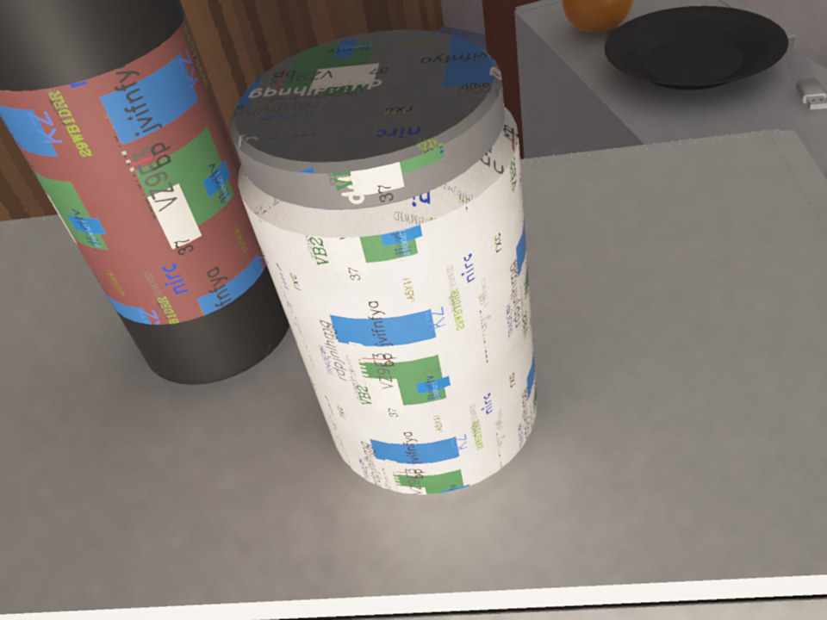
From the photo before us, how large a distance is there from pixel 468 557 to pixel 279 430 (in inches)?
4.00

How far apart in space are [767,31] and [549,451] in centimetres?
50.9

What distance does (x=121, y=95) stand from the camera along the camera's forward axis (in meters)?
0.258

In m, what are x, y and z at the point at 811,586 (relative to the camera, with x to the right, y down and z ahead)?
(0.132, 0.092, 0.251)

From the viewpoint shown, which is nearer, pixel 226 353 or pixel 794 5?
pixel 226 353

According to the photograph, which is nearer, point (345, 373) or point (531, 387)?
point (345, 373)

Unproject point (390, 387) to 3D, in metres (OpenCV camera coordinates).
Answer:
(-0.007, 0.025, 0.242)

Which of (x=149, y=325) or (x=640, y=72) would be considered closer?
(x=149, y=325)

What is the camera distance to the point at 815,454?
27.7cm

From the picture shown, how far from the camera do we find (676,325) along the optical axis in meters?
0.333

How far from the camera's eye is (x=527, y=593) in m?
0.260

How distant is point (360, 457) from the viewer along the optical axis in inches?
11.09

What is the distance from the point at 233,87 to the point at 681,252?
3283 mm

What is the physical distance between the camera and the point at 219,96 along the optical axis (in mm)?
3329

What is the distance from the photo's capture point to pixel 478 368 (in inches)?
9.67

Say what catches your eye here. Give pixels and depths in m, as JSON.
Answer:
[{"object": "plate", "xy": [696, 46], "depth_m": 0.662}]

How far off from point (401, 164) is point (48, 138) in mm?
146

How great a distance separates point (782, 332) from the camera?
1.052ft
